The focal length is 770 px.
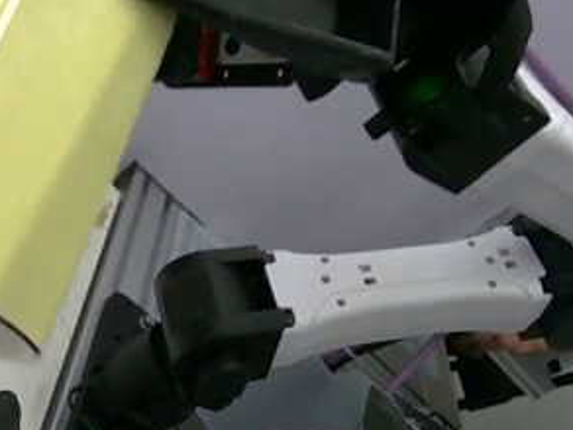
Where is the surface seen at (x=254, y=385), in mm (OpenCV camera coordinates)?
(-31, 162, 712)

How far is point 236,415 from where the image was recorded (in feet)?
2.163

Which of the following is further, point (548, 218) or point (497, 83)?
point (548, 218)

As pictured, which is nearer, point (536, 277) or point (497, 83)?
point (497, 83)

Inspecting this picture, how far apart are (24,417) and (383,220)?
0.450 metres

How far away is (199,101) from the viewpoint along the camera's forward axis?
29.21 inches

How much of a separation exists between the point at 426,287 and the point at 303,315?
8.9cm

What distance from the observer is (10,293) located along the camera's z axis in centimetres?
12.5

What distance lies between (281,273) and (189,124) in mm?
308

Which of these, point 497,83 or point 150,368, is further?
point 150,368

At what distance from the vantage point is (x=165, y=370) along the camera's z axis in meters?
0.485

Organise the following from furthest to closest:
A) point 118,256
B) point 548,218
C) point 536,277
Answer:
point 118,256 → point 536,277 → point 548,218

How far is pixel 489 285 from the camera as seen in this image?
521 mm

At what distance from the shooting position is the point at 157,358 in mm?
490

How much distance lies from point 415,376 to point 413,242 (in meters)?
0.287

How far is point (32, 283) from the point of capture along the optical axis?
131 millimetres

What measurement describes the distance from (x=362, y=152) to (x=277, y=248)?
14.0cm

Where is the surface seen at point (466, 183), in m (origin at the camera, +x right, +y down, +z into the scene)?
(0.082, -0.013, 0.364)

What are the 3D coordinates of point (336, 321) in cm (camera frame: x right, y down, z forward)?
(3.1, 6.7, 48.2)

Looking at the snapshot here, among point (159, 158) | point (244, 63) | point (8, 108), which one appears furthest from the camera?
point (159, 158)

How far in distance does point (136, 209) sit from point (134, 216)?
0.049ft

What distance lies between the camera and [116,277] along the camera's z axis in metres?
0.638

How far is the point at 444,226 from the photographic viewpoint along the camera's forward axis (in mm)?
815
